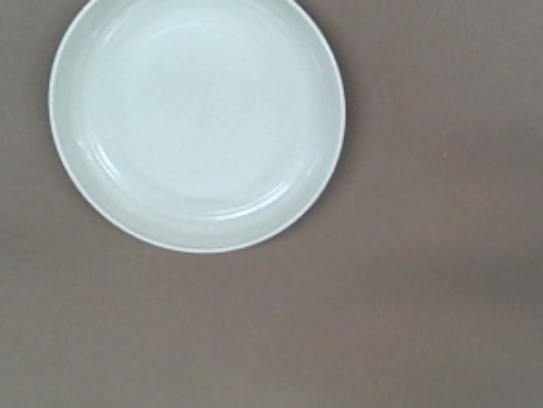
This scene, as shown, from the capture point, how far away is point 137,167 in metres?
0.532

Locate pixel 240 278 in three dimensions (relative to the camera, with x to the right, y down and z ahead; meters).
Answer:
(-0.023, 0.056, 0.562)

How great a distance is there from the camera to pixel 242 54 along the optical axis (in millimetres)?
501

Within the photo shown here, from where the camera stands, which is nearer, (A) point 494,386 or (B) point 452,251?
(B) point 452,251

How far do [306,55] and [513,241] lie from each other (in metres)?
0.208

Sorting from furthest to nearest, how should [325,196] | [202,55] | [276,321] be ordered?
[276,321]
[325,196]
[202,55]

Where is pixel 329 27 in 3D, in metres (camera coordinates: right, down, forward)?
(0.040, -0.119, 0.496)

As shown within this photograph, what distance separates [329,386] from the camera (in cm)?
59.0

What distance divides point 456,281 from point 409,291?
0.037m

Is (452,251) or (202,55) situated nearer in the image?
(202,55)

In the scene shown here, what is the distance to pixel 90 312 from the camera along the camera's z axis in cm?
57.9

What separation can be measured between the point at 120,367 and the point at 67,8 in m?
0.278

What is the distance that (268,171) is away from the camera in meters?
0.529

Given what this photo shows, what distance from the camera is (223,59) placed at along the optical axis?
50.3cm

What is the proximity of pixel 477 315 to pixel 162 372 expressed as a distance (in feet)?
0.833

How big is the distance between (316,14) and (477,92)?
4.88 inches

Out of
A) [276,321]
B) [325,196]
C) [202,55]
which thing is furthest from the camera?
[276,321]

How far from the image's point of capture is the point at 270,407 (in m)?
0.599

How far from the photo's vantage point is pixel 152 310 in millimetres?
575

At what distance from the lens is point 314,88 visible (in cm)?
50.2

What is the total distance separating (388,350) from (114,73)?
0.293m

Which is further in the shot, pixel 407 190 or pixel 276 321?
pixel 276 321

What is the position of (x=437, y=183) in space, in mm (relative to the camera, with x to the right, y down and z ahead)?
(121, -15, 528)
